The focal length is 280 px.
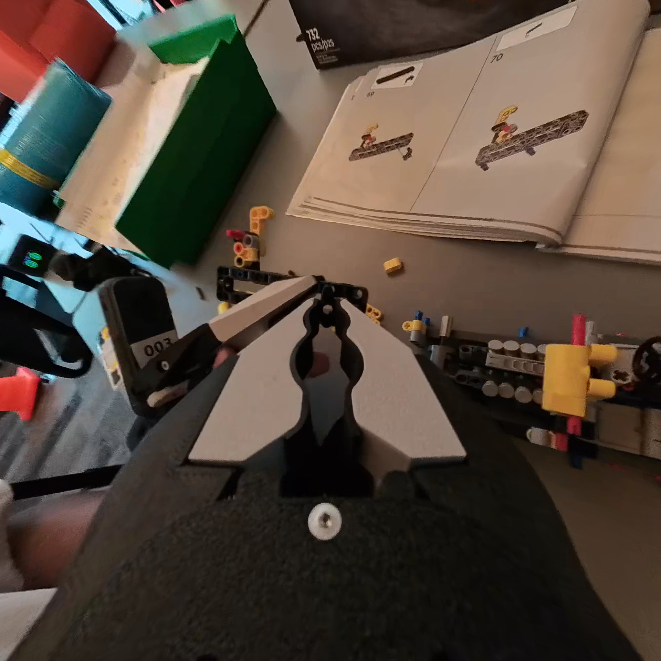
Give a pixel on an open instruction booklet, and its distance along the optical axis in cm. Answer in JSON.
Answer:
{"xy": [465, 161], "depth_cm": 24.0}

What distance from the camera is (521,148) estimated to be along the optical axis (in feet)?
0.706

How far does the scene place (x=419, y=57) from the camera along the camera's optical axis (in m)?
0.312

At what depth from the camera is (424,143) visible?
27.0 cm

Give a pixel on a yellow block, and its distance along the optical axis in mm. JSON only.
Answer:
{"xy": [568, 379], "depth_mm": 126}

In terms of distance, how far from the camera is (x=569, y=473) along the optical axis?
16.5 centimetres

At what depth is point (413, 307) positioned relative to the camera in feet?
0.770

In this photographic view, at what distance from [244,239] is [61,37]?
122.0 centimetres

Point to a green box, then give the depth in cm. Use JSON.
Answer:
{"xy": [200, 161], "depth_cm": 33.9}

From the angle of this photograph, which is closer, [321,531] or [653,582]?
[321,531]

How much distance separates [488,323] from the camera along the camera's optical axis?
206 mm

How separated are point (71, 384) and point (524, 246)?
2.464m

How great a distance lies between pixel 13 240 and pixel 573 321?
890 millimetres

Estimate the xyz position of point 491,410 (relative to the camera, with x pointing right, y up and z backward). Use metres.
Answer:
(0.105, -0.052, -0.181)

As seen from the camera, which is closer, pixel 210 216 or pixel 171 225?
pixel 171 225

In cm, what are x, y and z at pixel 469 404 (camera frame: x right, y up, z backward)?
(3.9, -2.0, -7.7)

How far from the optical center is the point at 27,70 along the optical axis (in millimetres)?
779

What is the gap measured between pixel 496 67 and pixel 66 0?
1.245 meters

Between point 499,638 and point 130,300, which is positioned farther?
point 130,300

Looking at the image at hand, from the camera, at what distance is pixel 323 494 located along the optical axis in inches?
8.70
